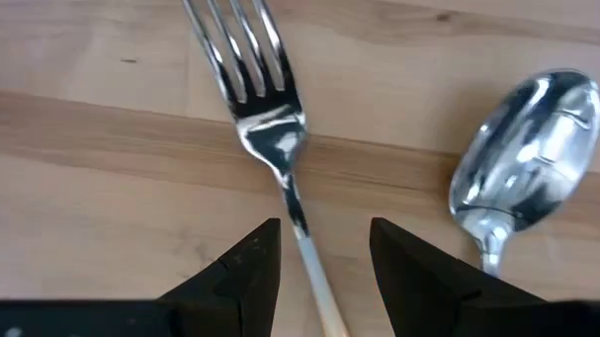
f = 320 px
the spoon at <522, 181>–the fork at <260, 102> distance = 4.0 inches.
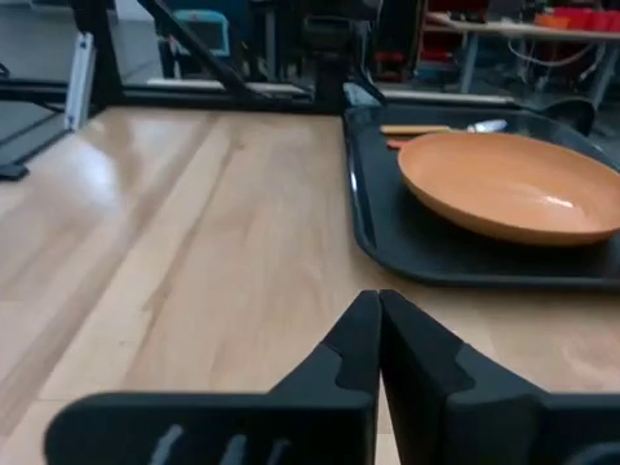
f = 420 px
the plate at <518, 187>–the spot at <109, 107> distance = 23.6 inches.
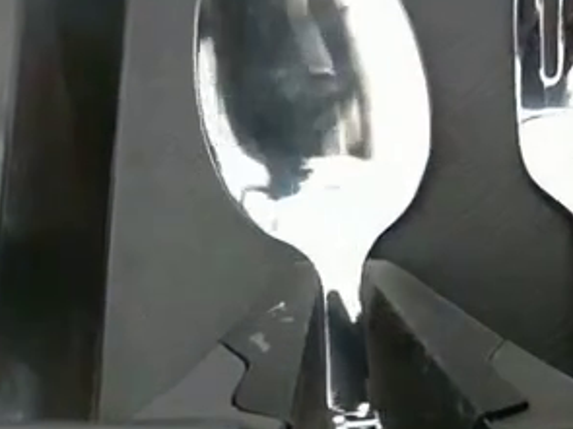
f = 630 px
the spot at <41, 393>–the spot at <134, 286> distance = 1.2 inches.
